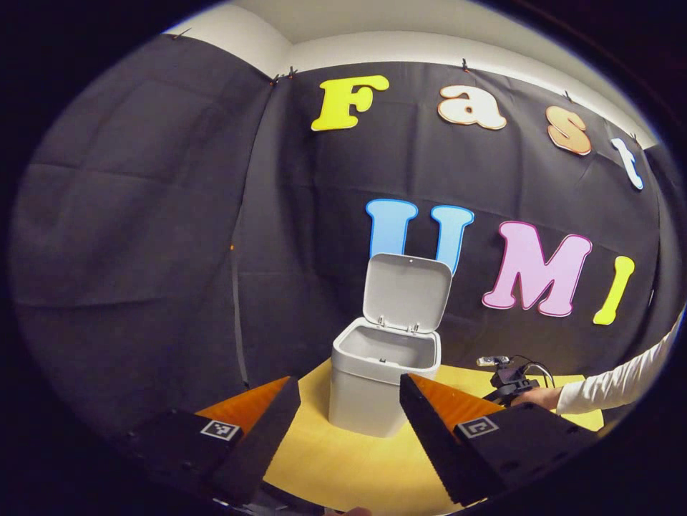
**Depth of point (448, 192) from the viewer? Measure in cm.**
approx. 61.1cm

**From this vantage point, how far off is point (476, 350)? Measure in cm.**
approx. 65.8cm

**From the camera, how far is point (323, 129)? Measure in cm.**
approx. 71.7cm

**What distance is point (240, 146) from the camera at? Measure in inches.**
approx. 27.3in

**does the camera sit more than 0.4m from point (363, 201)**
yes

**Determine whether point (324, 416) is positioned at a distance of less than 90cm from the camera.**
yes

